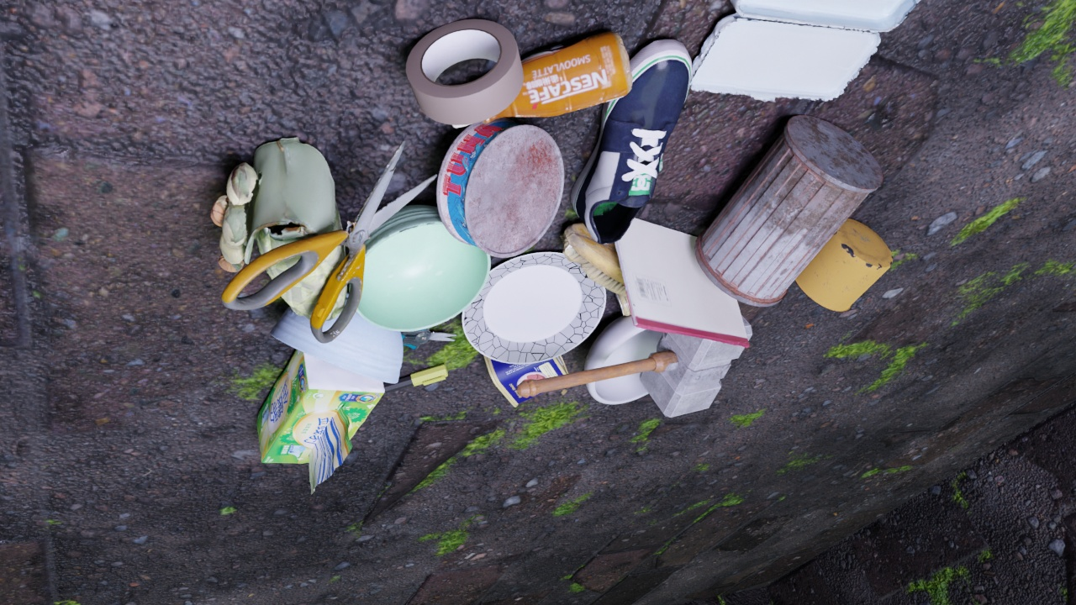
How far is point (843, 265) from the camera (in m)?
1.038
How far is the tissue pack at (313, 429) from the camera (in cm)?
99.6
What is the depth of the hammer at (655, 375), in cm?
100.6
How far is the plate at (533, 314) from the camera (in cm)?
99.8
